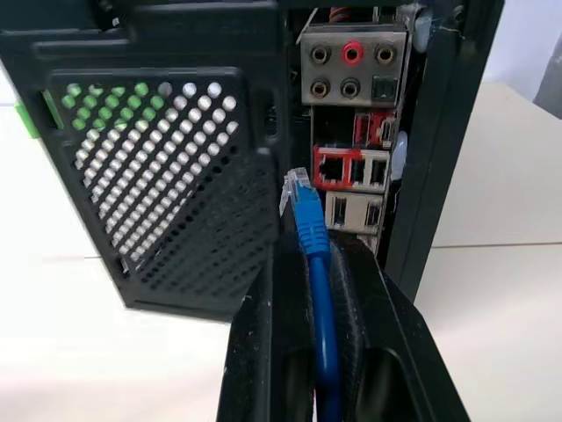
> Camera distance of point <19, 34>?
138 mm
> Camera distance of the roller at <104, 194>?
no roller in this image
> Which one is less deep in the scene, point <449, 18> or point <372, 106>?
point <449, 18>
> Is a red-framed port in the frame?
yes
